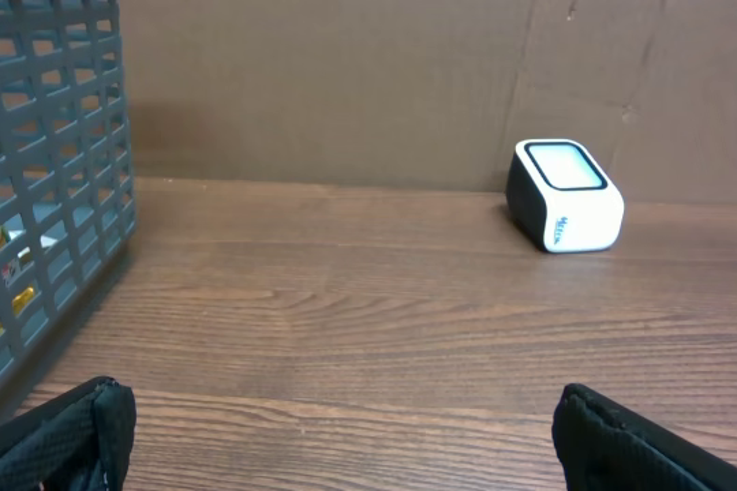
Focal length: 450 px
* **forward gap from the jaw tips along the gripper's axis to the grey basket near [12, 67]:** 7.2 inches
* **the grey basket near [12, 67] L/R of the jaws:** Left
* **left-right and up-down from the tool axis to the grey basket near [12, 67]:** Left by 6.9 inches; up by 2.2 inches
